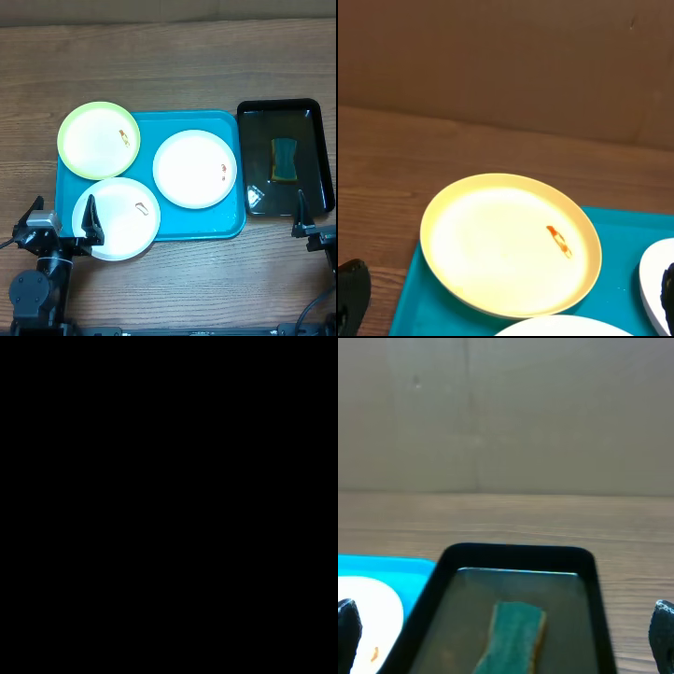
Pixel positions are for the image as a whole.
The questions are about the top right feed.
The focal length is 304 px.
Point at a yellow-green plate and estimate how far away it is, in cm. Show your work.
Location: (510, 240)
Endpoints: (423, 217), (598, 275)
Apparent span = √((598 - 423)² + (275 - 217)²) = 184 px
Physical span ≈ 18.1 cm
Depth = focal length · physical span / apparent span = 304 · 18.1 / 184 = 29.9 cm
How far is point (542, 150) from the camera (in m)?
0.550
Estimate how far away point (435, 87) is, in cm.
57.0
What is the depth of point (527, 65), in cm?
55.5
